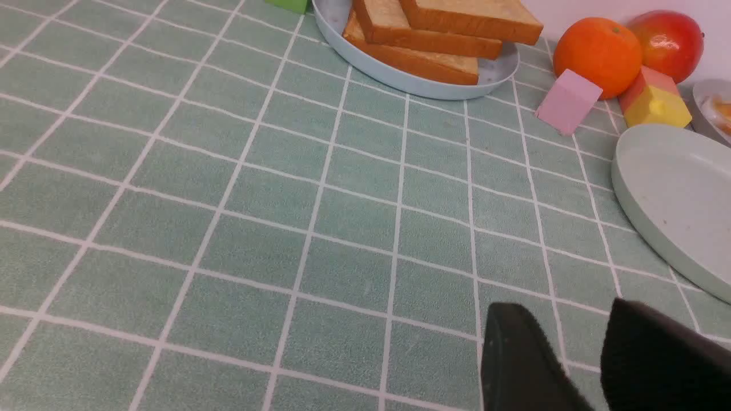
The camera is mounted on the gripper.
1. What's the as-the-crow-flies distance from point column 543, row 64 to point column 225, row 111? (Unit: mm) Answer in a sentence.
Measured point to point, point column 543, row 64 and point column 225, row 111 are 342 millimetres apart.
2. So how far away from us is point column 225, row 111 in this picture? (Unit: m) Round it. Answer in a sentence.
In this image, the depth of point column 225, row 111 is roughly 0.33 metres.
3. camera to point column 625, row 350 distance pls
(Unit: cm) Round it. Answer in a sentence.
From the viewpoint of this photo, point column 625, row 350 is 11 centimetres away.
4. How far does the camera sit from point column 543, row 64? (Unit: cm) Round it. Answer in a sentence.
Point column 543, row 64 appears at a camera distance of 52 centimetres.
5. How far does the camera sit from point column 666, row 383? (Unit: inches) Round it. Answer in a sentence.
Point column 666, row 383 has a depth from the camera of 4 inches.
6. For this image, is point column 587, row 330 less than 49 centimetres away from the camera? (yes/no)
yes
